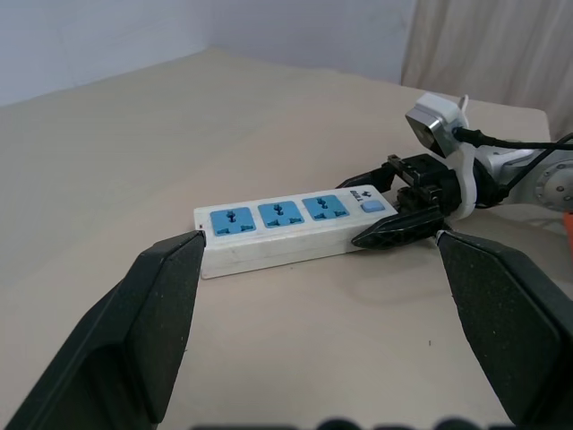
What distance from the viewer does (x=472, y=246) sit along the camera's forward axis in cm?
8.4

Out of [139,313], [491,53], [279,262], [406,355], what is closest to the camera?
[139,313]

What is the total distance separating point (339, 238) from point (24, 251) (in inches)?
10.72

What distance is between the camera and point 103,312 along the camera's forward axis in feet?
0.21

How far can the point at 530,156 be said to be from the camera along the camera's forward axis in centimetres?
31.4

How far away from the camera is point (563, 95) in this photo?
99.0cm

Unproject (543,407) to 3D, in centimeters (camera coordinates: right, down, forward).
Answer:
(4.7, 3.5, 6.3)

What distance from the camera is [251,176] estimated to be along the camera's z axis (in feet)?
1.35

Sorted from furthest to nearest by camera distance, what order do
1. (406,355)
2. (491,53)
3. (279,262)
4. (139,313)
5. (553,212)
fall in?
(491,53)
(553,212)
(279,262)
(406,355)
(139,313)

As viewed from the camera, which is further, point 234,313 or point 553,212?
point 553,212

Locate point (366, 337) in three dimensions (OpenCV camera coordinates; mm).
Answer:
(56, 85, 246)

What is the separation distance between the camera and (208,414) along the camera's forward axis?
0.660 feet

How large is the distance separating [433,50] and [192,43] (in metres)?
0.70

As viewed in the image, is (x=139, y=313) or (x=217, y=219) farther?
(x=217, y=219)

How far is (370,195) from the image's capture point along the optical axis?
0.33m

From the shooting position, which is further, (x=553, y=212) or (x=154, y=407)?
(x=553, y=212)

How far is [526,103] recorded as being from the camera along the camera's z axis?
1.03 m

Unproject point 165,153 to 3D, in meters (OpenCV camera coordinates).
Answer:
(-0.155, -0.080, 0.449)

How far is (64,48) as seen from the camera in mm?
598

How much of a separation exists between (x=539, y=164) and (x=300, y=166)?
243mm

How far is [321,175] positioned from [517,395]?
36.3cm

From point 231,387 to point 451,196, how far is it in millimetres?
233

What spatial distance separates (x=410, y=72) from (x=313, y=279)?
102.2 centimetres
